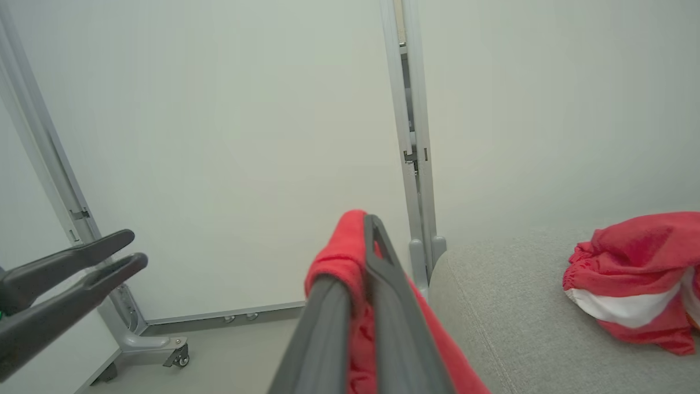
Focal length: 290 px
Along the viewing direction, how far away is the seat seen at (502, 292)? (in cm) about 39.9 centimetres
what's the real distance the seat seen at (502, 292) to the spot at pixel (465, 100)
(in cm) about 50.6 centimetres
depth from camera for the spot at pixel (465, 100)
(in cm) about 72.2 centimetres
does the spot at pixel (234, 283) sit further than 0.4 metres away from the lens yes
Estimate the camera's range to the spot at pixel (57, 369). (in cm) about 66.5 centimetres
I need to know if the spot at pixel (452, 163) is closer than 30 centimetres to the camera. no
